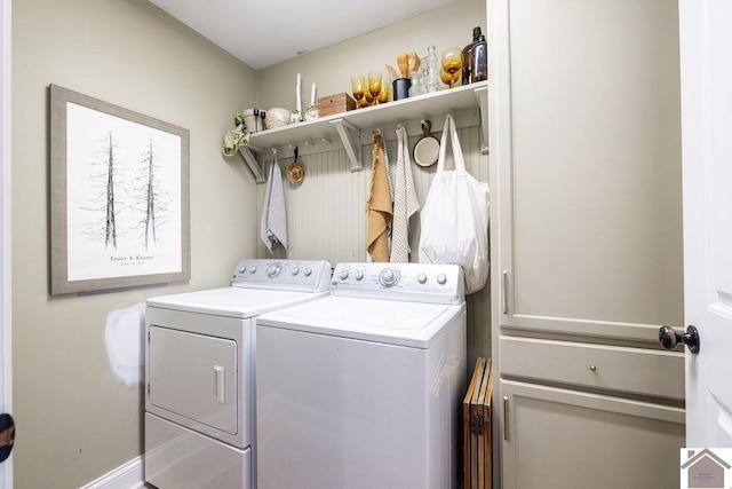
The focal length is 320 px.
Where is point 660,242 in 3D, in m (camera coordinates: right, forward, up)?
(0.94, 1.01, 0.01)

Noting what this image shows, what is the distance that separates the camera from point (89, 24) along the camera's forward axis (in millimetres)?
1504

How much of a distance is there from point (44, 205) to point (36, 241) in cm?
15

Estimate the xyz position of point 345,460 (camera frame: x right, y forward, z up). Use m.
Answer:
(-0.07, 1.05, -0.72)

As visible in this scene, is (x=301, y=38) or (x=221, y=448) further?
(x=301, y=38)

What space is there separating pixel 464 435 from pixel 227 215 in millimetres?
1932

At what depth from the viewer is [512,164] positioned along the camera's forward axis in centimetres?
121

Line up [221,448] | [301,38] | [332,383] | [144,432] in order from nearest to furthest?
1. [332,383]
2. [221,448]
3. [144,432]
4. [301,38]

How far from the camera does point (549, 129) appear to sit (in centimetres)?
115

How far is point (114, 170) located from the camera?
62.0 inches

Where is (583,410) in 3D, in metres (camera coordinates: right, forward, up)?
(0.77, 1.11, -0.58)

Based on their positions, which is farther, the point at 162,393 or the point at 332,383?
the point at 162,393

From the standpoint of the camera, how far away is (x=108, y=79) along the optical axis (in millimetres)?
1570

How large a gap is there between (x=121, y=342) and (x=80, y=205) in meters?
0.71

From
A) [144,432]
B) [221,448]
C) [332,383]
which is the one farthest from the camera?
[144,432]

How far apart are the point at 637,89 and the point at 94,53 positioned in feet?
7.50

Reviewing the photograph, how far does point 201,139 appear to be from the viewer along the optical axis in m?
2.05

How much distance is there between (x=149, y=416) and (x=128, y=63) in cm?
185

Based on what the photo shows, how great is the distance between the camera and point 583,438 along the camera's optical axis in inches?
43.6

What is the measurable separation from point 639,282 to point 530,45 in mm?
917

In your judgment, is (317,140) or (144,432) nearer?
(144,432)

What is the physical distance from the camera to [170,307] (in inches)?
60.6

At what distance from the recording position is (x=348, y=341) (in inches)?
41.8
